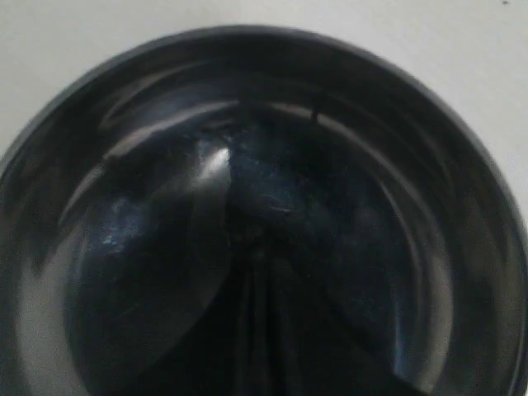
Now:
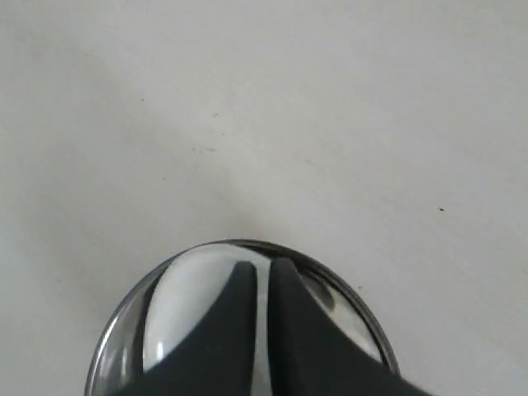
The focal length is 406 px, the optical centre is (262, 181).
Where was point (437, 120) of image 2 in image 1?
out of view
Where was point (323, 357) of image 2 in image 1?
on the gripper
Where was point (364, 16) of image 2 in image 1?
out of view
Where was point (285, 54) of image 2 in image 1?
out of view
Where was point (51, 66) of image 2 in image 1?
out of view
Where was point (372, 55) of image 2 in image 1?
out of view
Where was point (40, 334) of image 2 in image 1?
out of view
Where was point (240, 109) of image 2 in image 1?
out of view
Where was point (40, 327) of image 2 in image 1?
out of view
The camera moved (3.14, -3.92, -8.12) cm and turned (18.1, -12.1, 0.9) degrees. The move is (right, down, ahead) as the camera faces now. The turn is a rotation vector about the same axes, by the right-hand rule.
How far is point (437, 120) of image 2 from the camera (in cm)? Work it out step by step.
Same point in image 1: out of view, so can't triangulate
Estimated depth: about 26.5 cm
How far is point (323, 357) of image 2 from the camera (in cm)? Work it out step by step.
Same point in image 1: it moves with the camera, so can't triangulate
Estimated depth: about 7.0 cm
